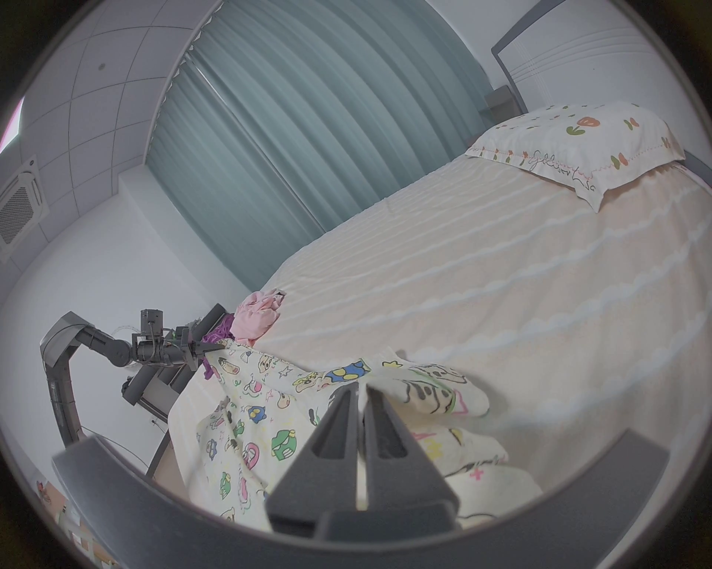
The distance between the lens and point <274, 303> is 69.3 cm.
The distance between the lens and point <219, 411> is 32.3 cm.
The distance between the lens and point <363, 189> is 134.3 cm.
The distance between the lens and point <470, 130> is 94.2 cm.
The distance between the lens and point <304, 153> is 126.0 cm.
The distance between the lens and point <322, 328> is 37.9 cm.
